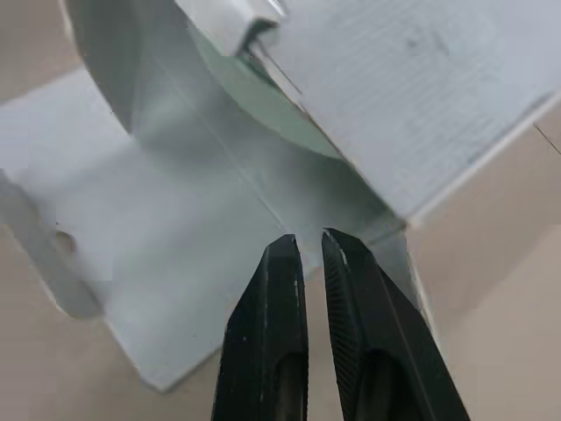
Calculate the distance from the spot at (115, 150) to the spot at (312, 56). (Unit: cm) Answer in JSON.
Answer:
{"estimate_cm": 11.6}
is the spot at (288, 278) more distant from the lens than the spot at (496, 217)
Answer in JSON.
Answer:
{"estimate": false}
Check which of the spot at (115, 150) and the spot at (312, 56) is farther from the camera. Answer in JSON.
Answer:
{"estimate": "spot at (115, 150)"}
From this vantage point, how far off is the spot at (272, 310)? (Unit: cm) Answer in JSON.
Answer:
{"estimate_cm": 6.5}
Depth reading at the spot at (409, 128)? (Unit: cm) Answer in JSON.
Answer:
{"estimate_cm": 8.9}
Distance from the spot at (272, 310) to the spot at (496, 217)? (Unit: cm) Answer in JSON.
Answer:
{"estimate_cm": 16.7}
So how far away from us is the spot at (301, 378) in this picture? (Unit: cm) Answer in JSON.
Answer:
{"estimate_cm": 6.0}
